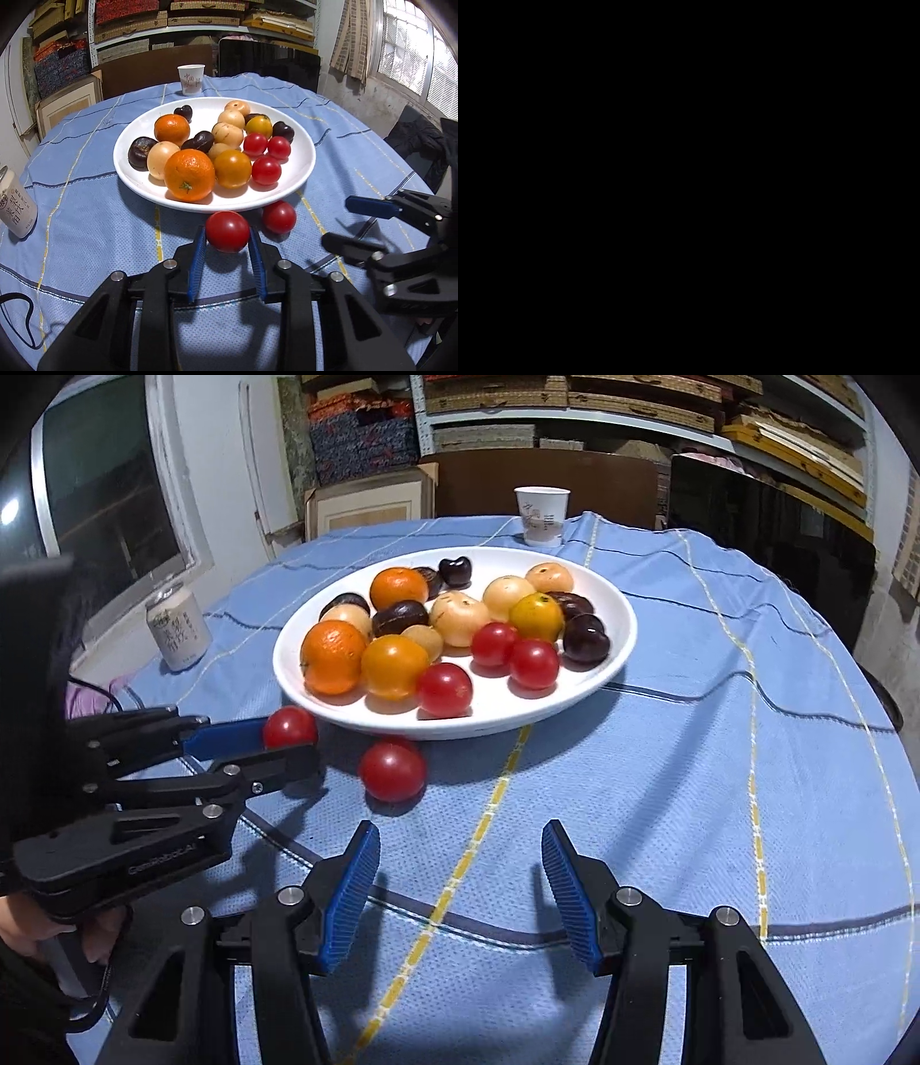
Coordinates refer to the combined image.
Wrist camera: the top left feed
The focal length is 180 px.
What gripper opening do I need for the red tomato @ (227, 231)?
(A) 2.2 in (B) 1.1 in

(B) 1.1 in

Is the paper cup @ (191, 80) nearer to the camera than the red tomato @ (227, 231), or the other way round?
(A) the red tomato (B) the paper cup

(A) the red tomato

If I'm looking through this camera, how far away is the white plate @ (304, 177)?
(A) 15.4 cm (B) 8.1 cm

(A) 15.4 cm

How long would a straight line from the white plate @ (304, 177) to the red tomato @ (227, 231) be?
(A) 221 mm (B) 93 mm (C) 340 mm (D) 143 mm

(B) 93 mm

